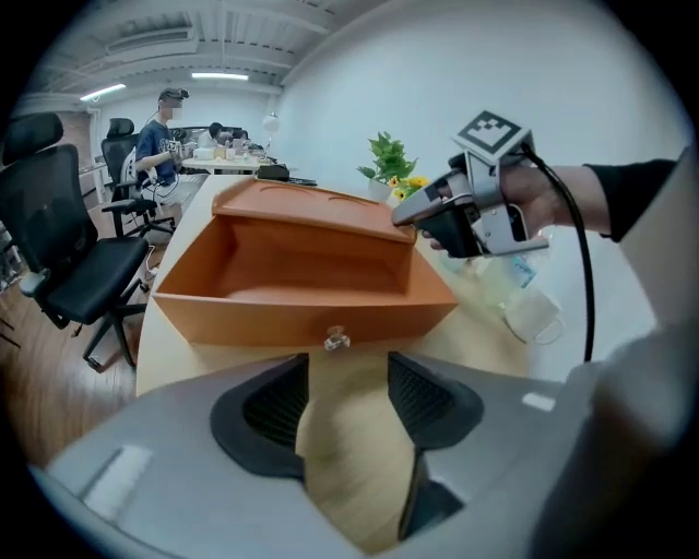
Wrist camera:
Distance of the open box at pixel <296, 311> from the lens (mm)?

113 mm.

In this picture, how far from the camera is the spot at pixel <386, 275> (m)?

0.254 m.

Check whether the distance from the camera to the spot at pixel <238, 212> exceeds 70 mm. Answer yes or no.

Yes.

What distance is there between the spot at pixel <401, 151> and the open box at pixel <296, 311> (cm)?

68.8 cm.

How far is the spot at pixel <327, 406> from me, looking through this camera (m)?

0.114 m.

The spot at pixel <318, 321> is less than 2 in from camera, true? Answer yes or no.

No.

